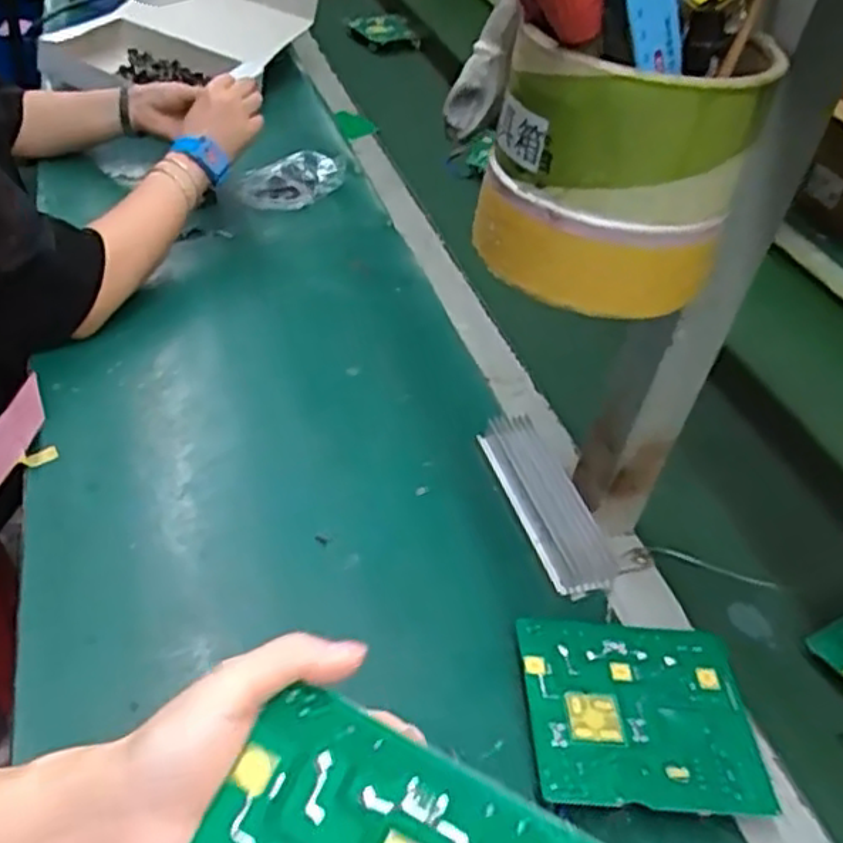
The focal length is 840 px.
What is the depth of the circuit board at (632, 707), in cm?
50.4
